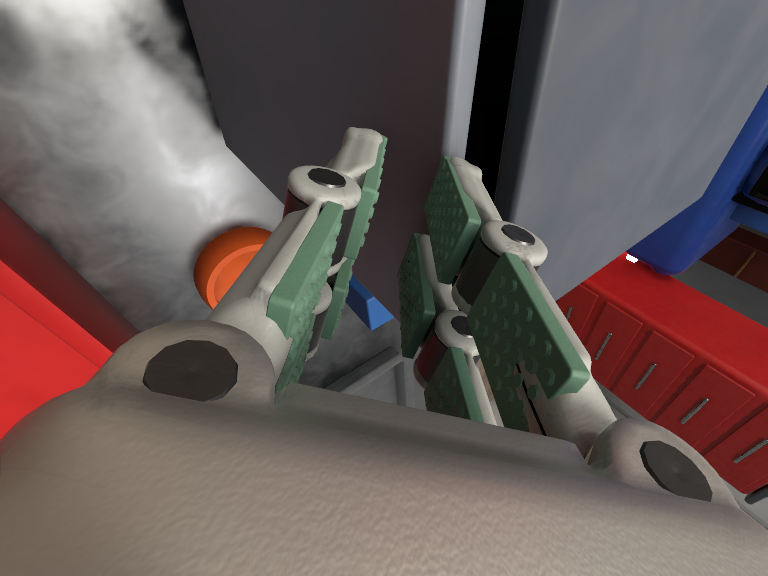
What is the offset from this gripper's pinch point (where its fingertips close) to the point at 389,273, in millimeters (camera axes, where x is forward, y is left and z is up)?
(72, 0, -9)

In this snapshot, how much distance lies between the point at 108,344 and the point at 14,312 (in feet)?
0.362

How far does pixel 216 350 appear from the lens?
1.60 inches

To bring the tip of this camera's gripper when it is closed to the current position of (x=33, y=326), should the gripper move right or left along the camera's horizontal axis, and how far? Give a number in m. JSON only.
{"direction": "left", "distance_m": 0.349}

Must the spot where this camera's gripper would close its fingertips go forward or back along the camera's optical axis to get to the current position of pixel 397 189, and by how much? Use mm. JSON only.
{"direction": "forward", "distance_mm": 34}

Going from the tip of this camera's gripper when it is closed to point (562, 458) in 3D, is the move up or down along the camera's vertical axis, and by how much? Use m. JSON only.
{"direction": "down", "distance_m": 0.038}

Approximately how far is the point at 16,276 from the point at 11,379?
24.0cm

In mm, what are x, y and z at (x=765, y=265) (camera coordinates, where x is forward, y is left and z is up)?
(4431, -4309, 254)

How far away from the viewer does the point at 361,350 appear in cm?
76.6

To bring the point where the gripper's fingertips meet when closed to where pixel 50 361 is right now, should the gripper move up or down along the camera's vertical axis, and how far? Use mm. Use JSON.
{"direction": "down", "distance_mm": 95}

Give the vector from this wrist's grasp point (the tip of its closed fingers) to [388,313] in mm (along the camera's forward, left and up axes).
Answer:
(387, -3, -50)

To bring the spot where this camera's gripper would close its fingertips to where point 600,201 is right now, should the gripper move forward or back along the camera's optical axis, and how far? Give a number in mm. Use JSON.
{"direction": "forward", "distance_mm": 58}

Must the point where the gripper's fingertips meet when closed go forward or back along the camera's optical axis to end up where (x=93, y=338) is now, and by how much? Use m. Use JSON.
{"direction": "forward", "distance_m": 0.172}

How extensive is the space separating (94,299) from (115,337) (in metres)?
0.045

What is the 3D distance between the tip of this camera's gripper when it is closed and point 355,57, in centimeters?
7.5

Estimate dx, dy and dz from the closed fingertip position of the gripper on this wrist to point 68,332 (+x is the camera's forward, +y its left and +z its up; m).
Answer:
(0.158, 0.233, -0.049)

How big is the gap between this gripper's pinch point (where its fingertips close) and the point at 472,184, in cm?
3.1

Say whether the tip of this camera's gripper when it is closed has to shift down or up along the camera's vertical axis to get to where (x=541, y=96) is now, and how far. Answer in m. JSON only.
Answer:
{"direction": "up", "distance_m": 0.041}

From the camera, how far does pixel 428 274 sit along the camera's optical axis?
125mm

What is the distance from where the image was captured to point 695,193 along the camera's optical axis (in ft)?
0.892
